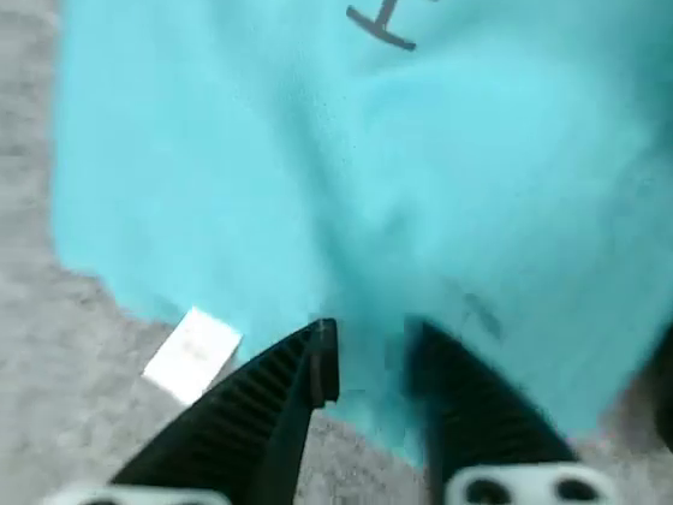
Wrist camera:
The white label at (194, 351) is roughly 17 millimetres across.
